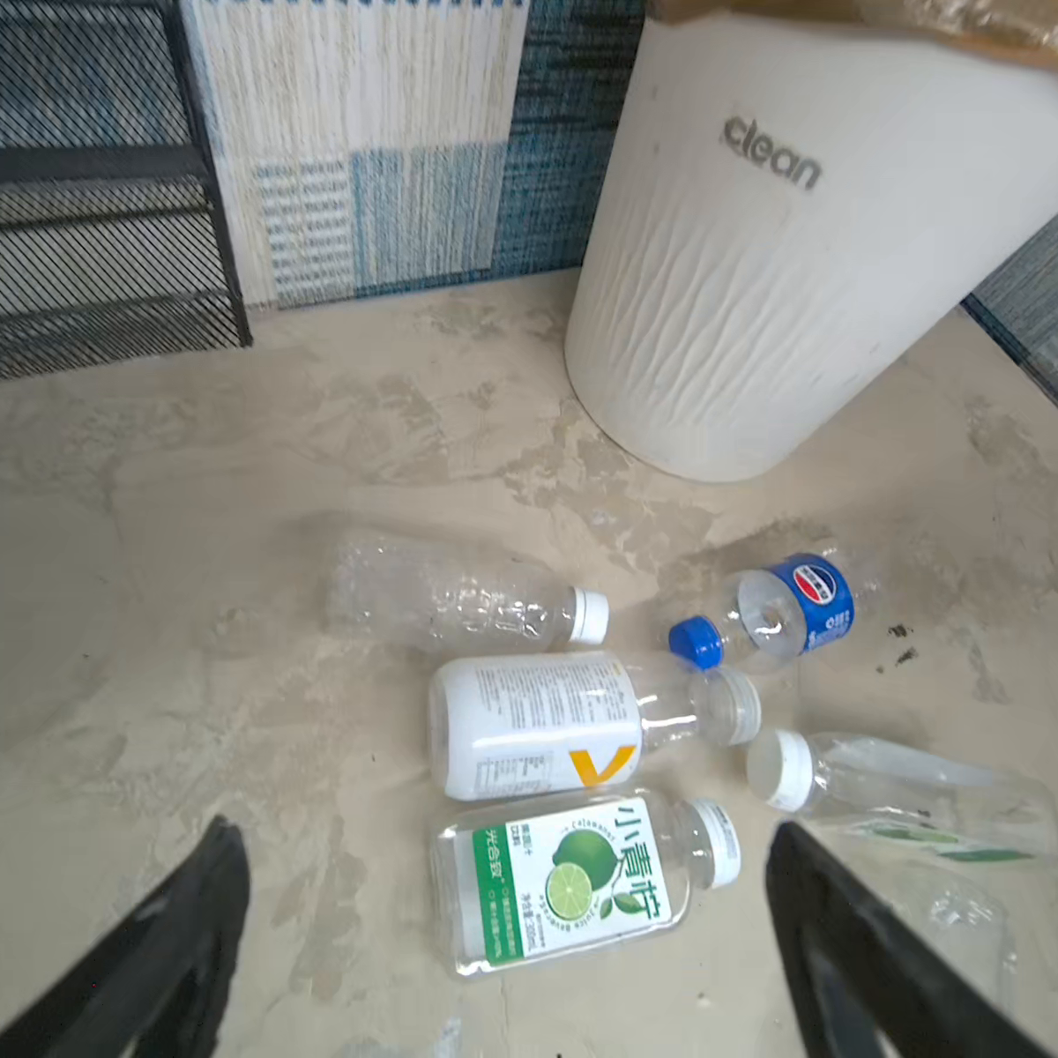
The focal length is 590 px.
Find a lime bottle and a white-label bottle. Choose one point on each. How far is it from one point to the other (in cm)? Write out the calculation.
Lime bottle: at (567, 872), depth ≈ 29.0 cm
White-label bottle: at (555, 721), depth ≈ 29.6 cm
Difference across the image ≈ 6.8 cm
Depth difference = 29.6 − 29.0 = 0.6 cm
Total distance = √(difference across the image² + depth difference²) = √(6.8² + 0.6²) = 6.8 cm
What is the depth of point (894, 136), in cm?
25.0
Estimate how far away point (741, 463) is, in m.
0.441
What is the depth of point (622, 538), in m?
0.435
